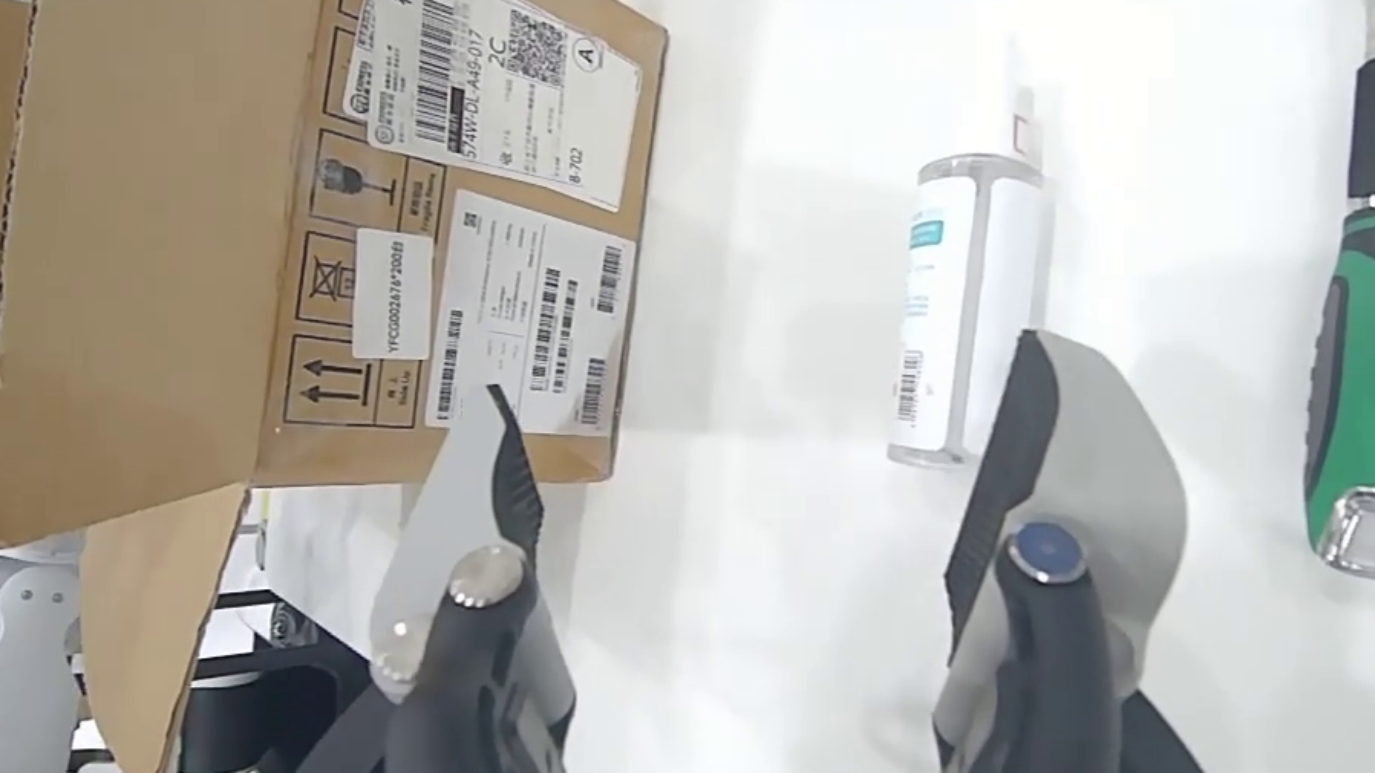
Q1. quick one: does the box near x=333, y=153 move right or left to get to the bottle?
A1. right

Q2. Does the bottle measure less than 90 millimetres in width? True or false?
A2. true

